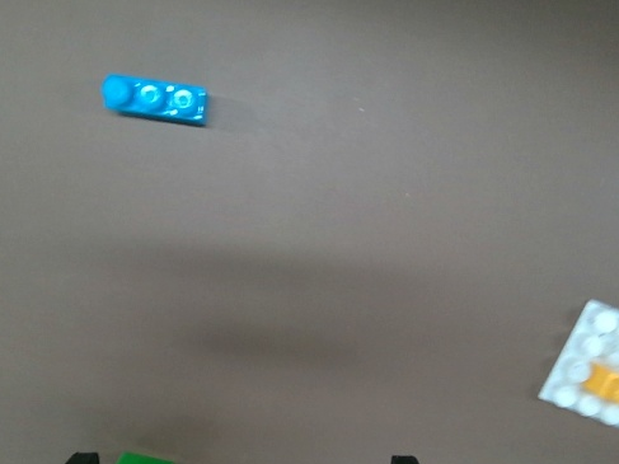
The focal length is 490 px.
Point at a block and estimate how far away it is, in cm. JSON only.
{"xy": [156, 99], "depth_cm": 46.4}
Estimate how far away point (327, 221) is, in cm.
53.6
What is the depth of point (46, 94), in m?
0.506
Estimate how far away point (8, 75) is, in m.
0.502
